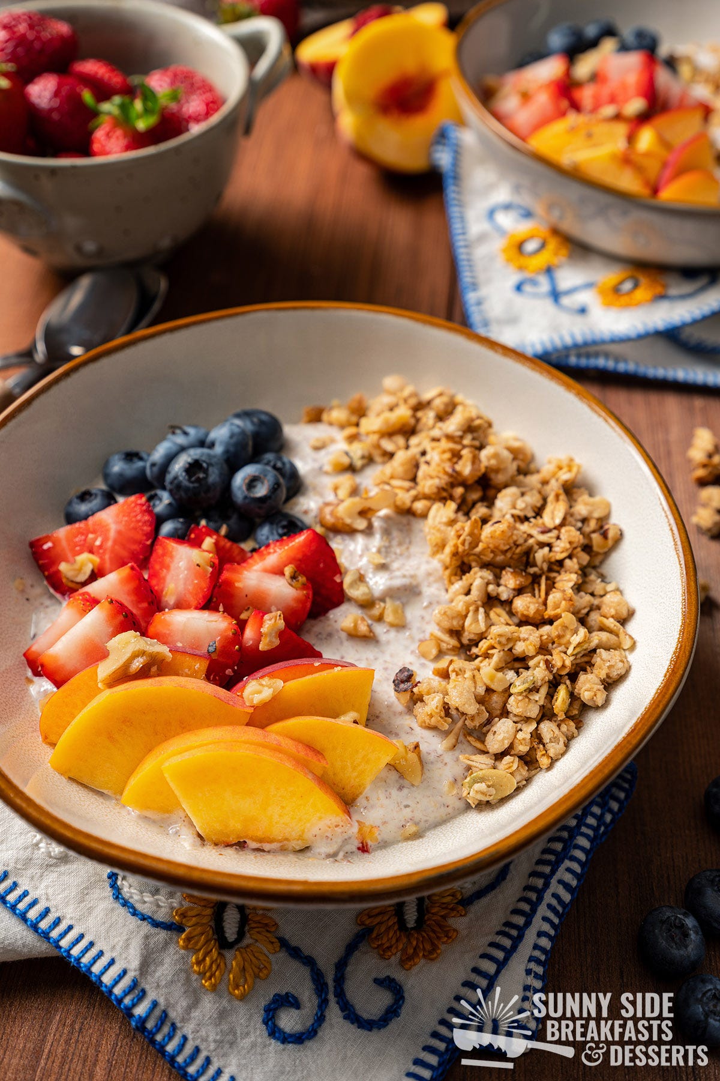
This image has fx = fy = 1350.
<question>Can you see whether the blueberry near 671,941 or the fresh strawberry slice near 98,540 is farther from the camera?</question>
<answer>the fresh strawberry slice</answer>
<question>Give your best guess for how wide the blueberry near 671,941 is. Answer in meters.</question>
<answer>about 0.014 meters</answer>
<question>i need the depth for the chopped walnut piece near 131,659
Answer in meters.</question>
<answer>about 0.275 meters</answer>
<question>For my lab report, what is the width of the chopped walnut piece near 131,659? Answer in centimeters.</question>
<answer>about 0.9 centimeters</answer>
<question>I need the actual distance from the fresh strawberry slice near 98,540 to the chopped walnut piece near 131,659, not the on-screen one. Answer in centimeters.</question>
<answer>about 4.8 centimeters</answer>
